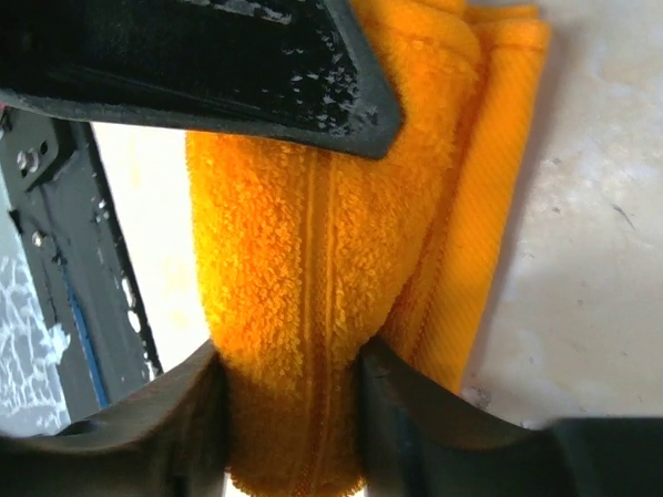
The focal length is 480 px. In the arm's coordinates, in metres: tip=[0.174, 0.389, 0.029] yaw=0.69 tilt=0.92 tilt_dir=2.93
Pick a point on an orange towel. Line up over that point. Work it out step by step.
Orange towel: pixel (348, 242)
Where the gripper would land: (332, 322)
Gap right in the picture ≈ 0.033 m
Gap up in the picture ≈ 0.034 m
Picture right, in the arm's axes = (cos(yaw), sin(yaw)) = (cos(0.69), sin(0.69)) = (0.771, 0.637)
Picture up, in the arm's axes = (-sin(yaw), cos(yaw)) = (-0.637, 0.771)
Move = gap right × picture right + gap up × picture up = 0.033 × (0.771, 0.637) + 0.034 × (-0.637, 0.771) = (0.004, 0.047) m
New position = tip + move = (0.174, 0.389) + (0.004, 0.047) = (0.178, 0.436) m
Length of the move = √(0.004² + 0.047²) = 0.047 m
Lined up already (within 0.02 m)? 0.047 ≥ 0.02, so no
